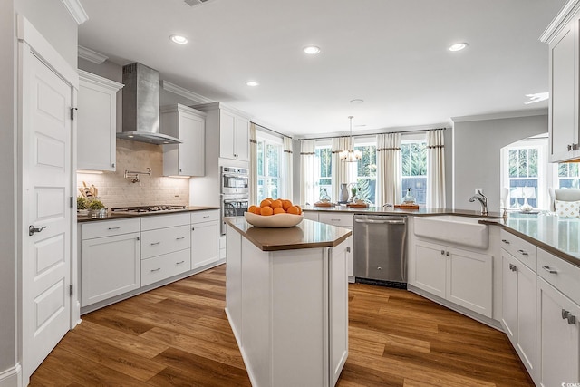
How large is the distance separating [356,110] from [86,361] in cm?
537

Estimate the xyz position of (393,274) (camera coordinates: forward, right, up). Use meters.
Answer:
(3.67, 1.24, -0.97)

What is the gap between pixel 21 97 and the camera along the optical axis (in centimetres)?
180

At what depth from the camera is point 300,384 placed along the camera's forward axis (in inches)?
59.7

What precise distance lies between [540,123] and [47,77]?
7.43 meters

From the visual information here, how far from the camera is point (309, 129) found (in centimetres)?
761

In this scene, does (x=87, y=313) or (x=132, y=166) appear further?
(x=132, y=166)

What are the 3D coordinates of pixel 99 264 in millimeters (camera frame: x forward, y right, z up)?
(2951, -1840, -682)

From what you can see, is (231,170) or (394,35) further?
(231,170)

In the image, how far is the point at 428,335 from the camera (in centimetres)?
243

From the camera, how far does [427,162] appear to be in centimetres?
723

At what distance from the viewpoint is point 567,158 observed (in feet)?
7.03

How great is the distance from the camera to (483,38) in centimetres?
308

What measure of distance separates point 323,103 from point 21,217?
180 inches

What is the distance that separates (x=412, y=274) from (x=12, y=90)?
3.77 meters

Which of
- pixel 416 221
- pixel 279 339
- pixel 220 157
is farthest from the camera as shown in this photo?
pixel 220 157

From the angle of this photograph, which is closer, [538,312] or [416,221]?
[538,312]

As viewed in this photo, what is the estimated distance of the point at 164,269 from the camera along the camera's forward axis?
3.73 meters

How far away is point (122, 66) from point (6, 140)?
8.01 ft

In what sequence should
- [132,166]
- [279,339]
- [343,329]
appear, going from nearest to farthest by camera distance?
[279,339] → [343,329] → [132,166]

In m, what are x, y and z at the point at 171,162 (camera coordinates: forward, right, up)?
(4.41, -1.70, 0.44)

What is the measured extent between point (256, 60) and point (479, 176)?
5.14 metres

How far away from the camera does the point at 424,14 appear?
8.72 feet
